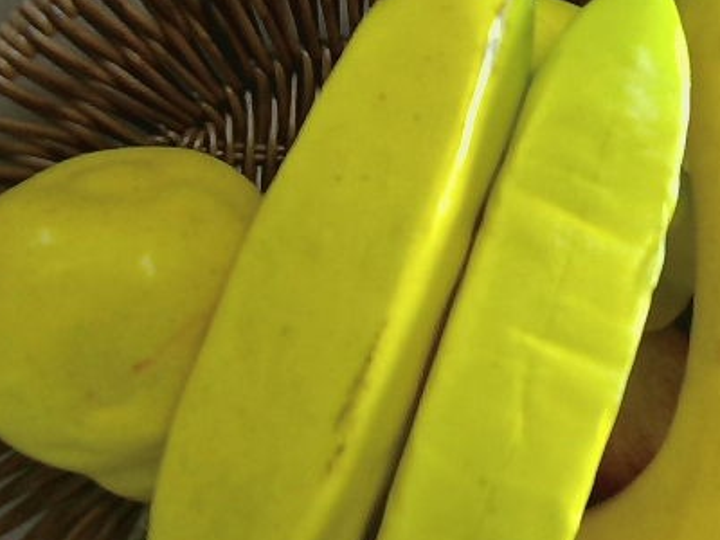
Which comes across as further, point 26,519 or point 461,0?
point 26,519

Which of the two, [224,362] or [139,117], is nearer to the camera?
[224,362]

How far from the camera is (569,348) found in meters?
0.14

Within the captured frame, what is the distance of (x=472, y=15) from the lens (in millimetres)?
151

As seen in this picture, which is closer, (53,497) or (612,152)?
(612,152)

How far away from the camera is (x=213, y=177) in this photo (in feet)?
0.61

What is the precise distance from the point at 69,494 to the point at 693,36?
0.637ft

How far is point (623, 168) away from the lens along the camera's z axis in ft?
0.48

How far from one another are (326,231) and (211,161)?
2.17 inches

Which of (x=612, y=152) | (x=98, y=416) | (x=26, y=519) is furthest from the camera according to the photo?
(x=26, y=519)

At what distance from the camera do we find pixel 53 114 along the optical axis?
206 millimetres

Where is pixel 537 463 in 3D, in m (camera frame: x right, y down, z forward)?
(0.031, 0.034, 0.145)

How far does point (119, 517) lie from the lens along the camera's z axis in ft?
0.77

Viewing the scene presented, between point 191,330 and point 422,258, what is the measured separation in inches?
1.94

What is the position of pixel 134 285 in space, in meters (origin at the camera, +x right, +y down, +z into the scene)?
(-0.043, 0.003, 0.164)

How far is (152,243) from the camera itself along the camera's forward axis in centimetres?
16.7

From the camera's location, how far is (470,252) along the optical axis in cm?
14.9

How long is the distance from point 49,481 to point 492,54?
0.16 meters

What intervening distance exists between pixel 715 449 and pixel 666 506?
0.058ft

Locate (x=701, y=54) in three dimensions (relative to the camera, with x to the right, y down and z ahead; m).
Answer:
(0.076, -0.048, 0.177)

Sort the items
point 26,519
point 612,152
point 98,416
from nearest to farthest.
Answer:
point 612,152 → point 98,416 → point 26,519

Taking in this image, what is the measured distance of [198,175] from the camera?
0.601 ft

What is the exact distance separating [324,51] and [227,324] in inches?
4.03
